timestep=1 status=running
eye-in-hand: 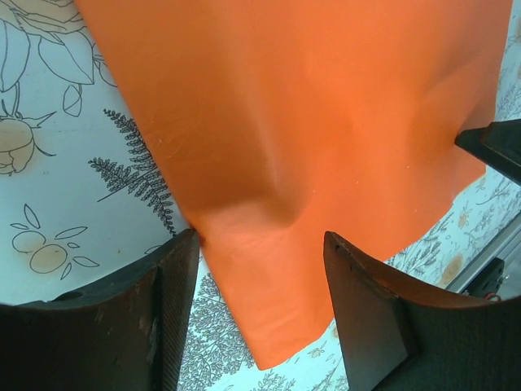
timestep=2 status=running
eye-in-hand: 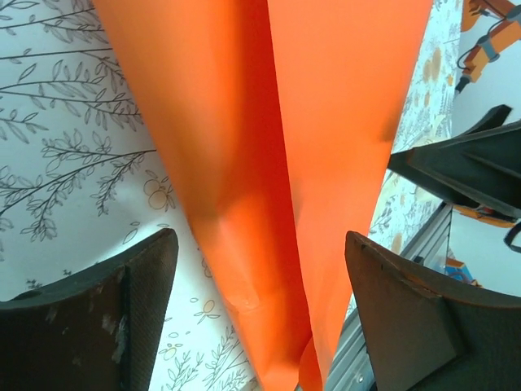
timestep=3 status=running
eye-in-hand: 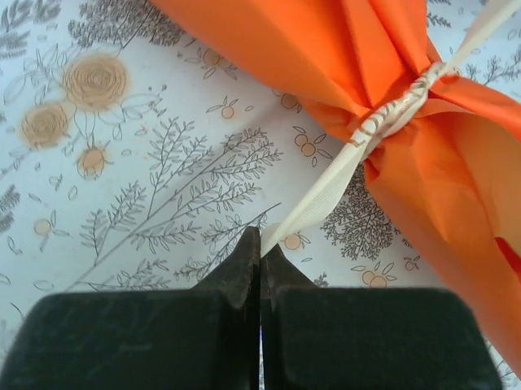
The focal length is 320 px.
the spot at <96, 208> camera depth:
19.2 cm
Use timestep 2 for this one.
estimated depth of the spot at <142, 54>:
11.8 cm
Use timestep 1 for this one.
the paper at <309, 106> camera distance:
15.9 cm
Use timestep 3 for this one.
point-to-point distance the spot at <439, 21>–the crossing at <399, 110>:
16.5 cm
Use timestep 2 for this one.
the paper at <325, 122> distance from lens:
19.1 cm
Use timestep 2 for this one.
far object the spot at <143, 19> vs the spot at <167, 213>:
the spot at <167, 213>
